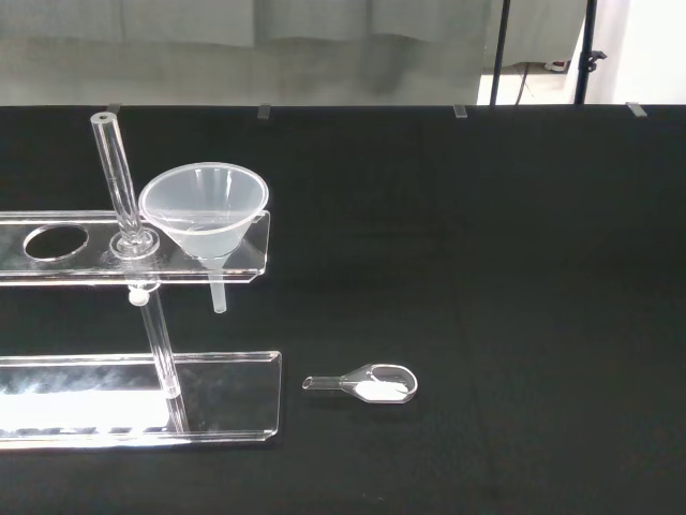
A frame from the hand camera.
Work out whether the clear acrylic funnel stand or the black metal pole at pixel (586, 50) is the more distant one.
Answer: the black metal pole
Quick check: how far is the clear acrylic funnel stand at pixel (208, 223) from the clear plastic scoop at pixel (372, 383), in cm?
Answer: 22.2 centimetres
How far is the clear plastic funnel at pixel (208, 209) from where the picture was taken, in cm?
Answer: 50.6 centimetres
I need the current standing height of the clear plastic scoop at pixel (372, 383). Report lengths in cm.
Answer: 2.0 centimetres
